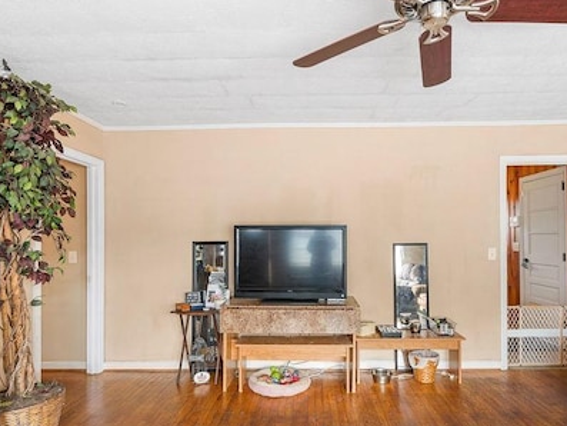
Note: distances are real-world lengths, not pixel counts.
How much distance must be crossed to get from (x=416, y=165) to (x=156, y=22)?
264 centimetres

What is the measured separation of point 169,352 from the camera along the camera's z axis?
382 centimetres

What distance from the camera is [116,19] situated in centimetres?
211

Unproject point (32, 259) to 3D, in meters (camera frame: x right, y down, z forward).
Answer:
(-1.46, 0.28, 2.31)

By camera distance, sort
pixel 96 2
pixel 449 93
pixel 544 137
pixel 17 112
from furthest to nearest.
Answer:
pixel 544 137
pixel 449 93
pixel 17 112
pixel 96 2

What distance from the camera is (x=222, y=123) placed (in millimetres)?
3883

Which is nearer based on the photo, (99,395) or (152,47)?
(152,47)

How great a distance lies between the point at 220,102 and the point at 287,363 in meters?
2.50

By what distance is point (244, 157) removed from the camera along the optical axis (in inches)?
153

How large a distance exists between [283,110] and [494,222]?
234 centimetres

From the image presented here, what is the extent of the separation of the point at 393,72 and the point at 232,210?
2.00 m

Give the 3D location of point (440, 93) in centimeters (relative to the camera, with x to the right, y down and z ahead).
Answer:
(127, -95, 303)

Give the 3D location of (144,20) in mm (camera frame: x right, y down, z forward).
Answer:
(-719, -1002, 2119)

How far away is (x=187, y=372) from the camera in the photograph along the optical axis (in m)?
3.69

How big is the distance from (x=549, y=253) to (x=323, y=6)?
13.4 feet

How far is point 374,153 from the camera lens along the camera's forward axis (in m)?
3.79

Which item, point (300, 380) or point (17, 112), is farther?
point (300, 380)

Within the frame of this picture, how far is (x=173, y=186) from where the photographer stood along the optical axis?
3945 mm

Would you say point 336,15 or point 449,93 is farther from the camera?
point 449,93

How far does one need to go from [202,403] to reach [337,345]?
1190 millimetres

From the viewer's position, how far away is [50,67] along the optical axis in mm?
2691

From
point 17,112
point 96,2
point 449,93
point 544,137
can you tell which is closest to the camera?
point 96,2

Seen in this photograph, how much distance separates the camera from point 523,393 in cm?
298
